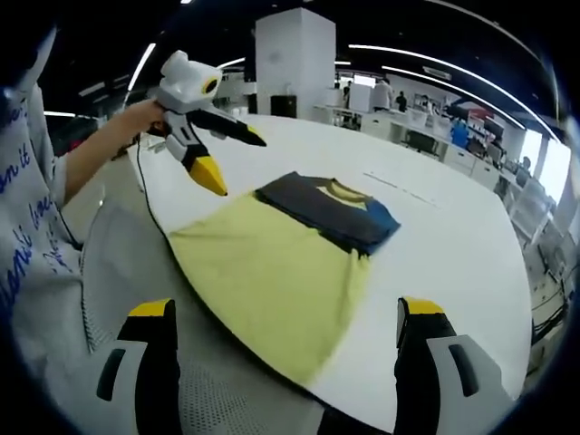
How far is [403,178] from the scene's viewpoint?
1.931 ft

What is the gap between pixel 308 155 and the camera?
2.309 feet

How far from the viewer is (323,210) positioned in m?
0.420

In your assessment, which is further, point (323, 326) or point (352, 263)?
point (352, 263)

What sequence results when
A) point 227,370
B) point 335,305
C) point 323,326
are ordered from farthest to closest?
point 335,305 > point 323,326 > point 227,370

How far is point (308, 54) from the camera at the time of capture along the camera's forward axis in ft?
7.118

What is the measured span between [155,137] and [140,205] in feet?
3.096

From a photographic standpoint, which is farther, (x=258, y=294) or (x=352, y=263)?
(x=352, y=263)

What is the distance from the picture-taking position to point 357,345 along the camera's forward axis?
0.200 m

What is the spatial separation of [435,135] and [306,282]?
2452 millimetres

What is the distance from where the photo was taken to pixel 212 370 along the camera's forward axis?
0.564 feet

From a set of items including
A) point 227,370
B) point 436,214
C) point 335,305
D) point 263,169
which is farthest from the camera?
point 263,169

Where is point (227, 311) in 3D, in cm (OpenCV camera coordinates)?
(-8.3, 13.2, 24.0)

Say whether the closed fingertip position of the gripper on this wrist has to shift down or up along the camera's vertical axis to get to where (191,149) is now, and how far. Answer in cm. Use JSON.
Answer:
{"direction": "up", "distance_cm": 12.7}

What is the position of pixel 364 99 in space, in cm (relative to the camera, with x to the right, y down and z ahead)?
(102.0, -155.2, 200.9)

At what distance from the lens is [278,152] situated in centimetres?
73.0

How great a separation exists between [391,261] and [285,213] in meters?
0.241

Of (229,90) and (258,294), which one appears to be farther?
(229,90)

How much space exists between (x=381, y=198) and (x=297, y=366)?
44.8 cm

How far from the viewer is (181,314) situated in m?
0.231

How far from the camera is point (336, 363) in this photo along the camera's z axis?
183 mm

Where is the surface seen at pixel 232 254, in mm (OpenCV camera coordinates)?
(-96, 64, 326)

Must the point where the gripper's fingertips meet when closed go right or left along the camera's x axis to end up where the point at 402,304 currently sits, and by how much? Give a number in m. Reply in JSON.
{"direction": "right", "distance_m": 0.058}

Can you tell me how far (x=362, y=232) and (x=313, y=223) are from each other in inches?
3.96

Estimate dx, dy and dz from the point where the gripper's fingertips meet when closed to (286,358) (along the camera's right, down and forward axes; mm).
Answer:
(-11, 117, 62)

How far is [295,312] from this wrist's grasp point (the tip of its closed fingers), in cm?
13.9

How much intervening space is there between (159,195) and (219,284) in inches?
15.85
